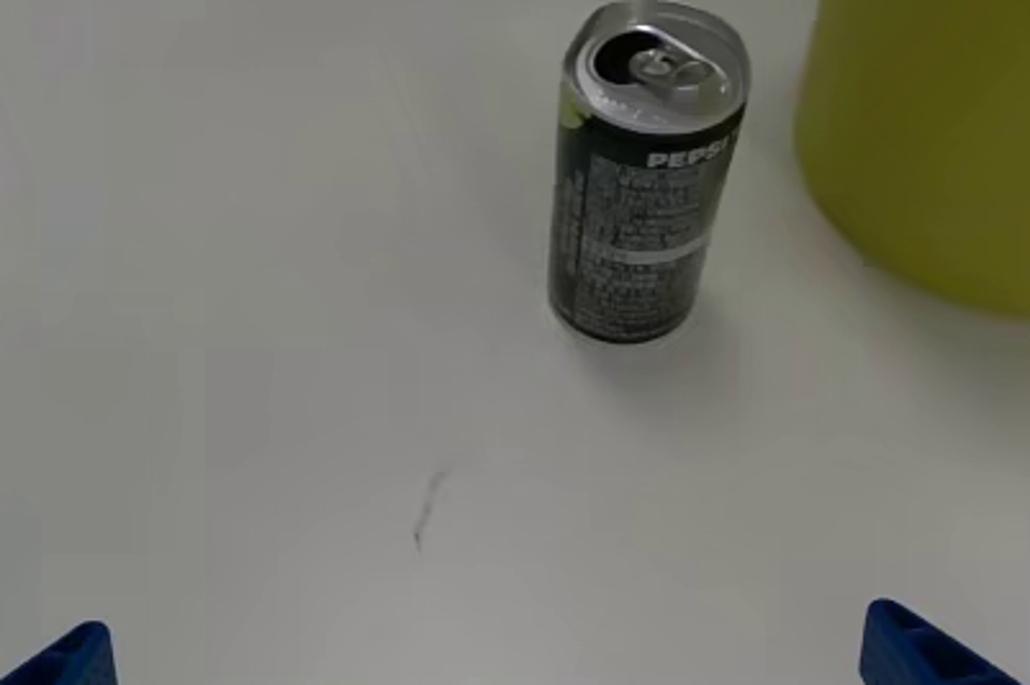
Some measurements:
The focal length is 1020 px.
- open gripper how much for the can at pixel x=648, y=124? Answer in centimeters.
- about 4.6 cm
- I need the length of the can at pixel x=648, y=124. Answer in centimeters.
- about 10.9 cm
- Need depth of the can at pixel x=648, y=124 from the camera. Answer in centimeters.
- about 26.2 cm
